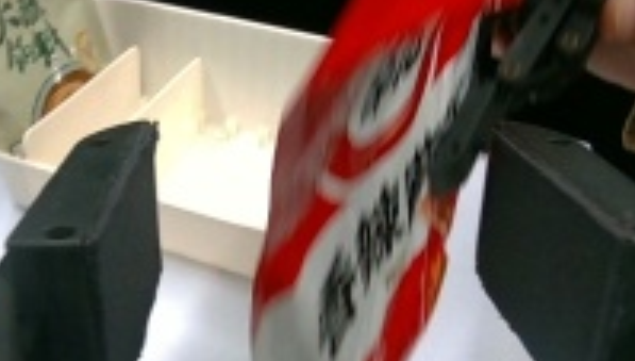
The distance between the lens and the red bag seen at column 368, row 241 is 200mm.
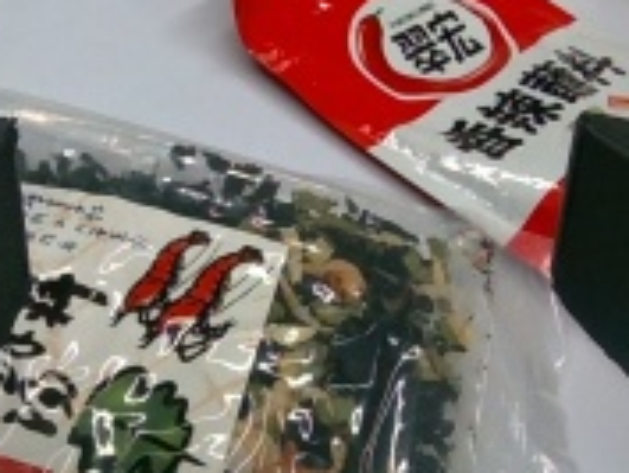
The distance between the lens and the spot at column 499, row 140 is 285mm.
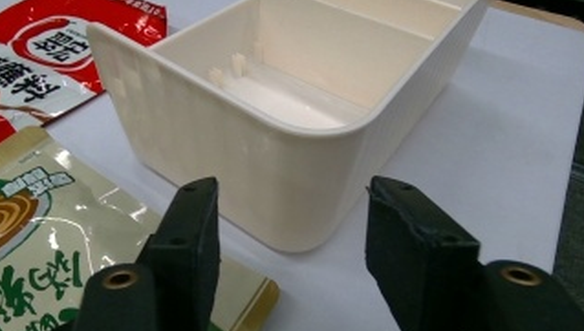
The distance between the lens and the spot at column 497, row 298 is 64mm.
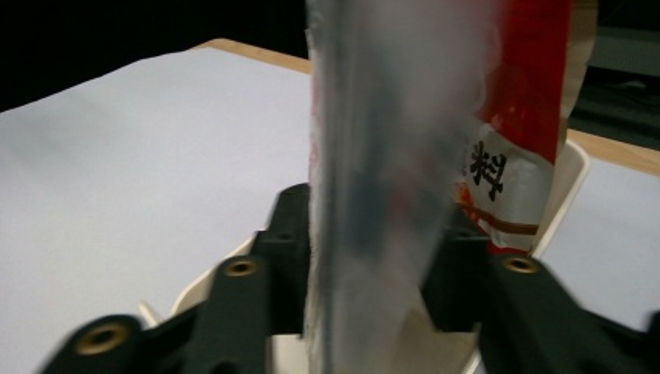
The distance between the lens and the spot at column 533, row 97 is 124mm.
